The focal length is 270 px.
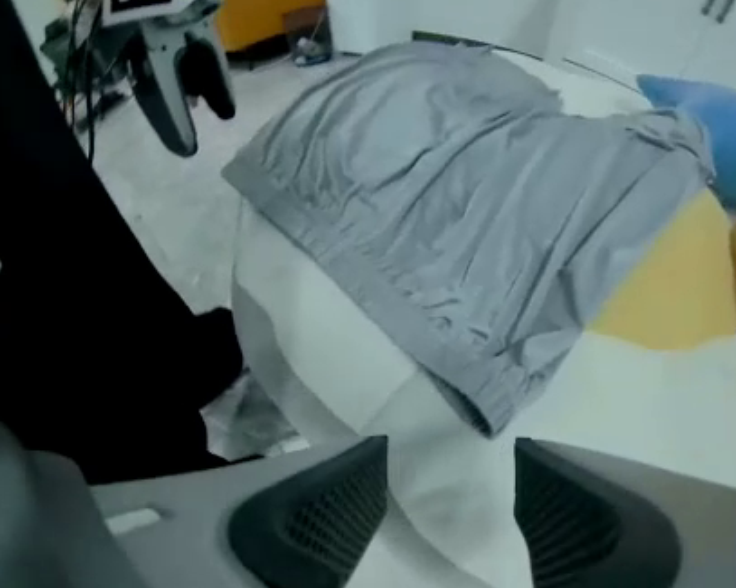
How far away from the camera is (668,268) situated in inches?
5.09

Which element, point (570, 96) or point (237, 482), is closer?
point (237, 482)

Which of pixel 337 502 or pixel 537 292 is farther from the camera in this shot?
pixel 537 292

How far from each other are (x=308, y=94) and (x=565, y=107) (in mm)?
406

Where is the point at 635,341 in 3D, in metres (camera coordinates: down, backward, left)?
(0.031, -0.124, -0.174)

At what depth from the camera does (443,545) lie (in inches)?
4.67

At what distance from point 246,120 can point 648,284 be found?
1.175 metres

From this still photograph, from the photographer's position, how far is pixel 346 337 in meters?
0.201

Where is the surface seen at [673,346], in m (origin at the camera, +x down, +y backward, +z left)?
(0.035, -0.111, -0.204)

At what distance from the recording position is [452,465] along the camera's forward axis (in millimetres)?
139

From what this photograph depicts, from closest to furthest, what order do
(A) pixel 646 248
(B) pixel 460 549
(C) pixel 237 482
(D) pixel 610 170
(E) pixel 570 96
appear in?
(C) pixel 237 482, (B) pixel 460 549, (A) pixel 646 248, (D) pixel 610 170, (E) pixel 570 96

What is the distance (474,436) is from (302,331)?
0.144m

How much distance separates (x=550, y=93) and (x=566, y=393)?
526 millimetres

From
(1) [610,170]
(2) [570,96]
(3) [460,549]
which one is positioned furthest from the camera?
(2) [570,96]

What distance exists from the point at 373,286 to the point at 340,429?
109mm

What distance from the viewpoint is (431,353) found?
0.175 metres

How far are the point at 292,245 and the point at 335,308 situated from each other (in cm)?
7.2

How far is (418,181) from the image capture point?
22.9 cm

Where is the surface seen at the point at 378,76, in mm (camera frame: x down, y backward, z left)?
(-264, -291, 1)

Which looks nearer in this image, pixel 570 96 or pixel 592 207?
pixel 592 207

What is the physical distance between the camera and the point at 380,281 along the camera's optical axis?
206 millimetres

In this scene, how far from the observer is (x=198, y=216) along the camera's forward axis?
65.8cm

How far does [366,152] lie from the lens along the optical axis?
253 millimetres
